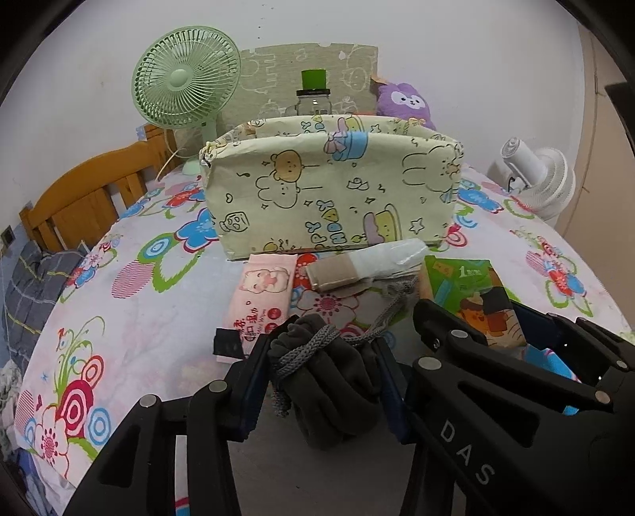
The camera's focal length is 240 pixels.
**Question:** So how much further back is the spot at 341,82 than the spot at 522,299, then?
**Answer:** Approximately 33.0 centimeters.

**Question:** So how much further back is the spot at 139,159 than the spot at 112,320, then?
**Answer:** Approximately 33.6 centimeters.

**Question:** So how much further back is the spot at 149,197 than the spot at 119,285, then?
**Answer:** Approximately 18.1 centimeters.

